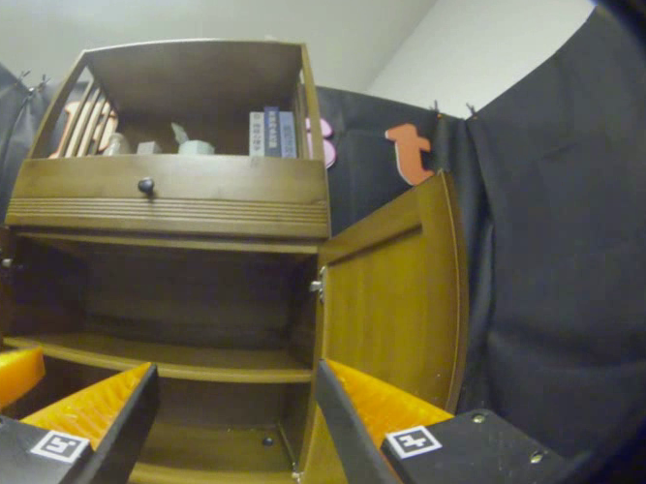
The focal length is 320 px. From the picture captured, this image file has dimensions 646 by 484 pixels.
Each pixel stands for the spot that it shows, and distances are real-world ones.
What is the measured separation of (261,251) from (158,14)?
216.5cm

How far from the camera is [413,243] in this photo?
0.255 m

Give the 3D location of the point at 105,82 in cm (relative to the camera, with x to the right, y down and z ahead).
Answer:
(-60.4, -55.3, 63.6)

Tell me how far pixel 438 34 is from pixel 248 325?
2230 millimetres

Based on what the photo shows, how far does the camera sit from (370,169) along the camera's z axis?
3.365ft

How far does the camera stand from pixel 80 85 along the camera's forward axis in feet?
2.553

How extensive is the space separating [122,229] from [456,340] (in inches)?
17.49

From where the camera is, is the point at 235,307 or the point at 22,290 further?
the point at 235,307

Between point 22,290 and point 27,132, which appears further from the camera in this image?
point 27,132

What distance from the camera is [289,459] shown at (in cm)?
54.0

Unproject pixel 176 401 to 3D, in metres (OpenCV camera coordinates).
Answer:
(-0.354, 0.490, 0.656)

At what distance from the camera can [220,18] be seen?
1.548m

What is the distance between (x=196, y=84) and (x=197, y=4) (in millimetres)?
1453

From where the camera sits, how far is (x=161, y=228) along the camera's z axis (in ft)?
1.328

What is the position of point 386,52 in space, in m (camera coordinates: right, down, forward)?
(0.651, -1.707, 2.088)

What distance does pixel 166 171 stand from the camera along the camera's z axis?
43.4 centimetres

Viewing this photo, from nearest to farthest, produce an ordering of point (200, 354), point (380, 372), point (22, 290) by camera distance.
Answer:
point (380, 372)
point (22, 290)
point (200, 354)

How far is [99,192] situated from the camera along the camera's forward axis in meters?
0.387

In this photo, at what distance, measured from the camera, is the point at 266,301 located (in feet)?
2.484

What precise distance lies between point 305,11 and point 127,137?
176.1 cm

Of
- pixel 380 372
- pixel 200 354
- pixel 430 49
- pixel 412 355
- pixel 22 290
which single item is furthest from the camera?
pixel 430 49

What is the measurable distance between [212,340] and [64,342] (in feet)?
1.187

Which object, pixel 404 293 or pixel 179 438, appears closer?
pixel 404 293
